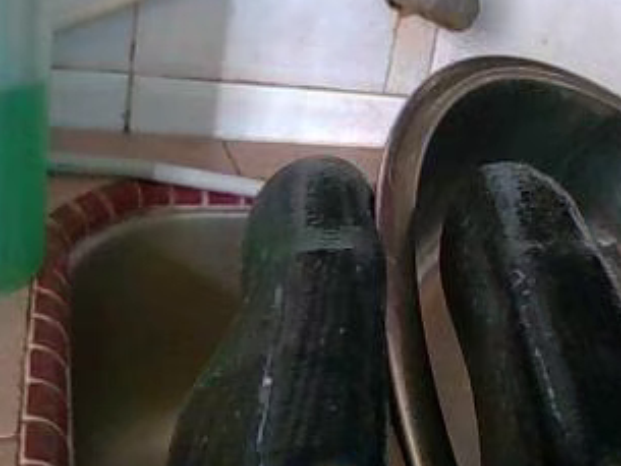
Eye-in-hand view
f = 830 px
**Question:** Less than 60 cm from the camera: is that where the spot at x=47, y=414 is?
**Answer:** yep

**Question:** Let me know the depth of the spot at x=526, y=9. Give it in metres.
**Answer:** Approximately 0.534 m.

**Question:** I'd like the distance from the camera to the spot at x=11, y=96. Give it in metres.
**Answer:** The camera is 0.293 m from the spot at x=11, y=96.

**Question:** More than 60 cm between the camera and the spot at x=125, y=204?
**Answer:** nope

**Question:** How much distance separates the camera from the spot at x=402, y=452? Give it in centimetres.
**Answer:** I'd estimate 7.7 cm.

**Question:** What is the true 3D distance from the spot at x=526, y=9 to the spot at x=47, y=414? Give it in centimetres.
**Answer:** Close to 40.6 cm.

